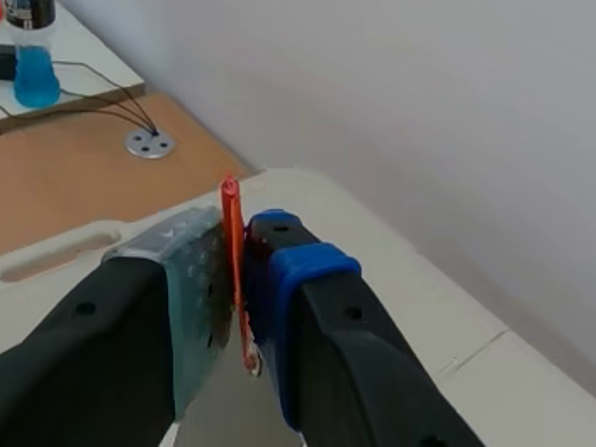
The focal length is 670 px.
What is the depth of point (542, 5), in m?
0.596
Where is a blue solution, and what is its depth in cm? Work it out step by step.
Position in the image: (34, 77)
Endpoints: (37, 46), (37, 107)
Apparent size = 107 - 46 = 61 px
Actual size ≈ 9.2 cm
Depth = focal length * actual size / apparent size = 670 * 9.2 / 61 = 101.0 cm
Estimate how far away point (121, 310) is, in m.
0.090
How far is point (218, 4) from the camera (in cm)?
94.0
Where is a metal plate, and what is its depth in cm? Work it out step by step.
Position in the image: (145, 145)
Endpoints: (125, 142), (173, 146)
Apparent size = sqrt((173 - 125)^2 + (146 - 142)^2) = 48 px
Actual size ≈ 7.2 cm
Depth = focal length * actual size / apparent size = 670 * 7.2 / 48 = 100.5 cm
